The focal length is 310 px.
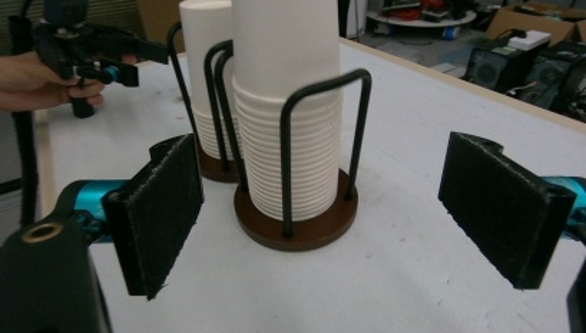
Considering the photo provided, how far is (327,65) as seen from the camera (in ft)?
0.604

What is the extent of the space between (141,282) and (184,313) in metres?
0.155

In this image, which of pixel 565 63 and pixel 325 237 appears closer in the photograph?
pixel 325 237

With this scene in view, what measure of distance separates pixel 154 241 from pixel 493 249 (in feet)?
0.287

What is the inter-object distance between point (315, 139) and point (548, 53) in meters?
1.749

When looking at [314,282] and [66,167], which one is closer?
[314,282]

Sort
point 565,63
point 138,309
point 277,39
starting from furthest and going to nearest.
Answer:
point 565,63
point 138,309
point 277,39

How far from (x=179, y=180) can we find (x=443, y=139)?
1.071 feet

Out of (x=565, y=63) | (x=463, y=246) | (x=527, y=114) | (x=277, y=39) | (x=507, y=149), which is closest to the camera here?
(x=277, y=39)

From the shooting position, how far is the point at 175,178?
0.291ft

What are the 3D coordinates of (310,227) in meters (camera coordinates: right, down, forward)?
(0.014, 0.048, 0.244)

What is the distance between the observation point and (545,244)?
6.9 centimetres

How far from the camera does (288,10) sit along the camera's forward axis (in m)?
0.161

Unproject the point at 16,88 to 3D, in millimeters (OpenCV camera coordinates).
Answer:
(-315, -89, 356)

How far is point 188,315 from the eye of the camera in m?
0.202

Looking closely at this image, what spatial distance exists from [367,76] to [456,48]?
9.327 ft

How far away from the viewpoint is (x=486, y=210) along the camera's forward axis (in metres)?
0.085

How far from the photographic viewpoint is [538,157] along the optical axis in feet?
1.033

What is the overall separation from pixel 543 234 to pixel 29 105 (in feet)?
1.639

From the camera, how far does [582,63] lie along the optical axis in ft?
4.564

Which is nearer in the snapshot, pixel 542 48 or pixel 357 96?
pixel 357 96

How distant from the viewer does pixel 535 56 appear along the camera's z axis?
1.455m

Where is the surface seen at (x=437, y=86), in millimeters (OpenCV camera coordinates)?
(209, -115, 447)
